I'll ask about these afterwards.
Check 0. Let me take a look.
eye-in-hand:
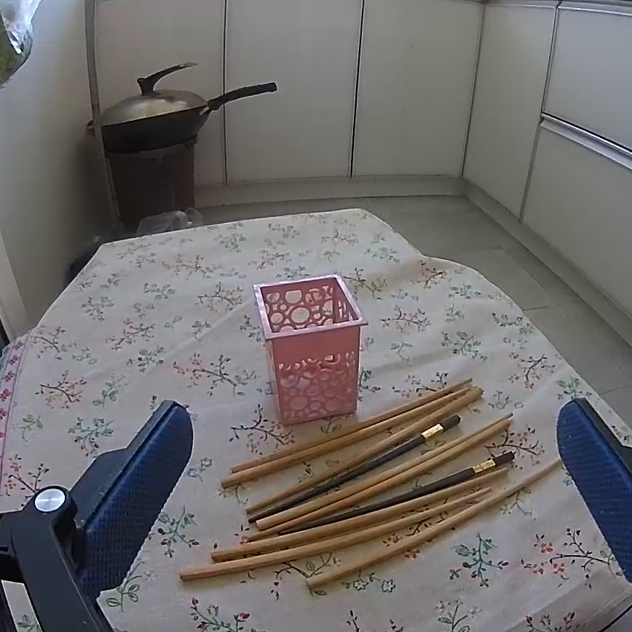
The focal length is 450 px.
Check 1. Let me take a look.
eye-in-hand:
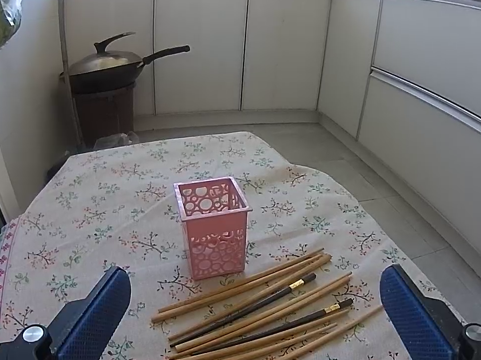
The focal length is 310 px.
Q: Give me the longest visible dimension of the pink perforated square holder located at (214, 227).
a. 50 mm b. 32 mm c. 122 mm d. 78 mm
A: c.
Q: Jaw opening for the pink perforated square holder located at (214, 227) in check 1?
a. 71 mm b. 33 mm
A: a.
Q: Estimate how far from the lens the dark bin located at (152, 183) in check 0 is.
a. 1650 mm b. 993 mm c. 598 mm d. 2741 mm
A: b.
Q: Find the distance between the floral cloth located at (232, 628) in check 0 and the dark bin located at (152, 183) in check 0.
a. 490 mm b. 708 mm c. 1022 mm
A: c.
